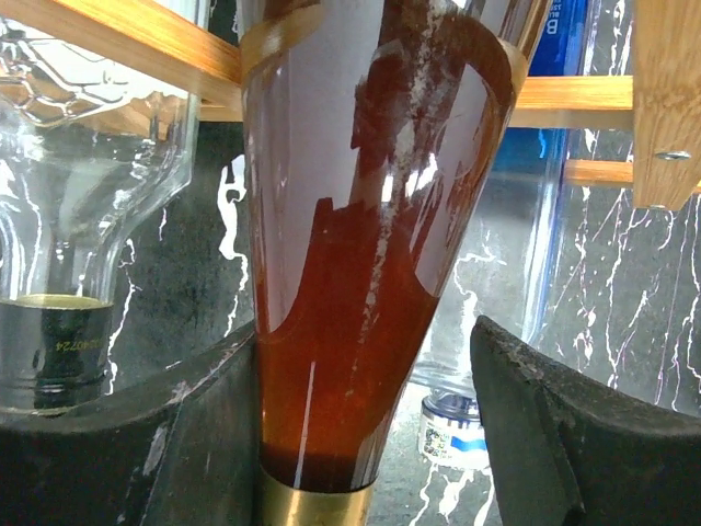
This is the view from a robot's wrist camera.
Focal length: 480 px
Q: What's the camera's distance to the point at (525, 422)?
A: It's 9.5 cm away.
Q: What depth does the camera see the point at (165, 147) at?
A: About 14.2 cm.
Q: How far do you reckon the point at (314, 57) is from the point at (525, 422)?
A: About 8.1 cm, straight-line.
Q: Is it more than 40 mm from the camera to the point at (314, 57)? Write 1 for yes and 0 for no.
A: 1
